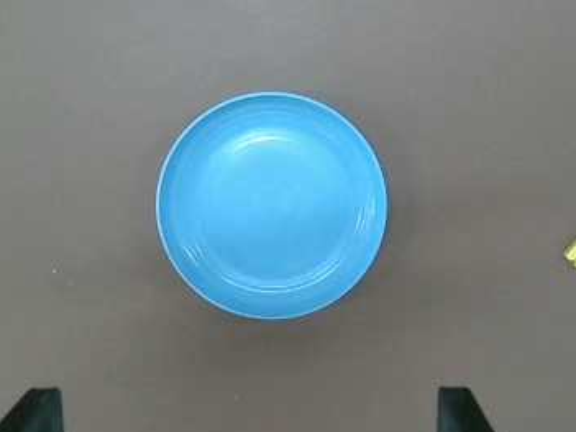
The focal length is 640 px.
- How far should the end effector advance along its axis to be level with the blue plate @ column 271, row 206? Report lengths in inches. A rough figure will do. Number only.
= 16
